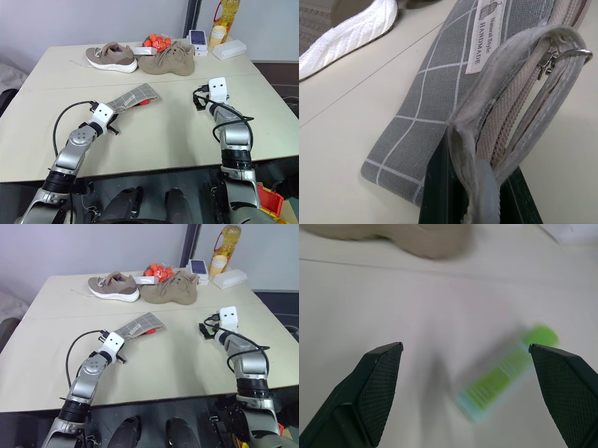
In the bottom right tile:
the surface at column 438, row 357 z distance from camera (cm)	15.4
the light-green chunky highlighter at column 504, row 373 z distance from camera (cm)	14.6
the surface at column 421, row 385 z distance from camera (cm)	13.6
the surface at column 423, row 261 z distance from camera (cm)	24.2
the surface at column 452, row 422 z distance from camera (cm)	12.2
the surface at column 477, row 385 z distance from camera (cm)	14.0
